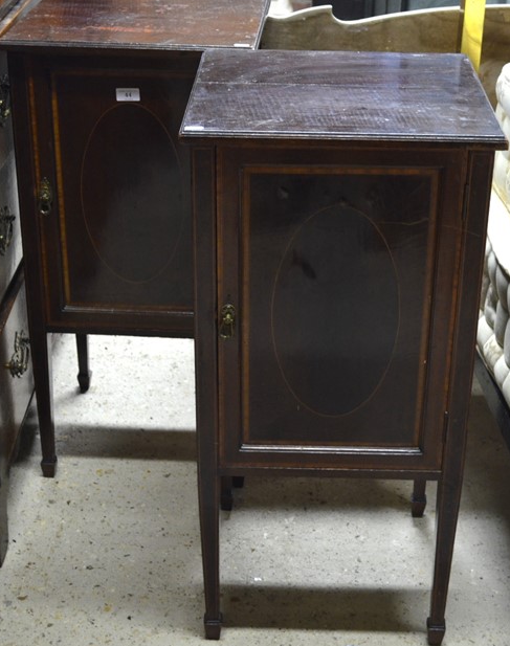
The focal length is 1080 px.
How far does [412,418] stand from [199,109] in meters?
0.56

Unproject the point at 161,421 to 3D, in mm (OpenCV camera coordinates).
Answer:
(-210, 222, 2443)

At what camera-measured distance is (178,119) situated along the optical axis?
192 cm

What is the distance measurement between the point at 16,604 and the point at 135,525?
0.30m

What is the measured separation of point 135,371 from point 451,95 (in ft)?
4.19

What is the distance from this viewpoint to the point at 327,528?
2110 mm

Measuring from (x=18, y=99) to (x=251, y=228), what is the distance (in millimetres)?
622

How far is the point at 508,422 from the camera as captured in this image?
1984 millimetres

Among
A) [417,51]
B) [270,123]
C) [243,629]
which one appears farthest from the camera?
[417,51]

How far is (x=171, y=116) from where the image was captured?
1.92 m

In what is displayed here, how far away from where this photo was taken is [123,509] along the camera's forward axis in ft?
7.10

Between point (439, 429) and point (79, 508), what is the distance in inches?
33.3

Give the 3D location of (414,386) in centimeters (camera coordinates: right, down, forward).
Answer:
(24, 10, 162)

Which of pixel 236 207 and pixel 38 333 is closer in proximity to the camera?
pixel 236 207

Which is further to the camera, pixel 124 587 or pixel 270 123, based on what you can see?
pixel 124 587

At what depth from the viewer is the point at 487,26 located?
244cm

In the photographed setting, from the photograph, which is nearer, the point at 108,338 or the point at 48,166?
the point at 48,166

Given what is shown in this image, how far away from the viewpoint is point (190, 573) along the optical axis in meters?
1.99

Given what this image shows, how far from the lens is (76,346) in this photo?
8.29 feet

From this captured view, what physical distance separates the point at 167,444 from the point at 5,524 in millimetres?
449

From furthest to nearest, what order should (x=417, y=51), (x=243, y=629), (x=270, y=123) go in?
(x=417, y=51) → (x=243, y=629) → (x=270, y=123)

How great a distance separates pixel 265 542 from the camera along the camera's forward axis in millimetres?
2069

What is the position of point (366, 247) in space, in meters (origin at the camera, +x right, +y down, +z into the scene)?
(0.16, -0.11, 1.52)
